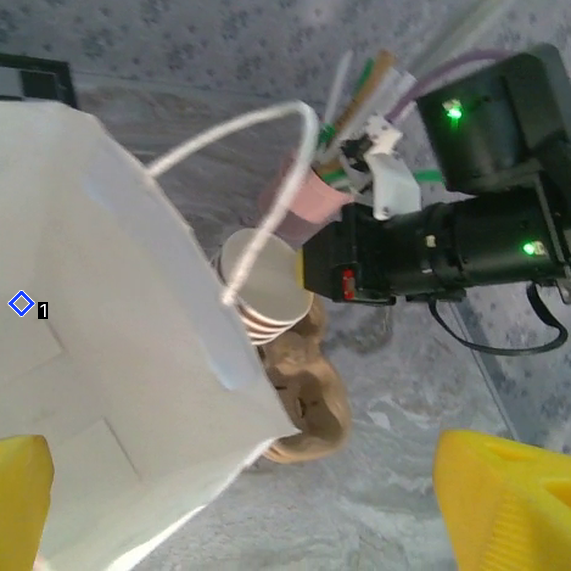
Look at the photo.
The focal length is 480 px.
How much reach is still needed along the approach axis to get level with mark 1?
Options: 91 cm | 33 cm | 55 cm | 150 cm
33 cm
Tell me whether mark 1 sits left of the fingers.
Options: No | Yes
Yes
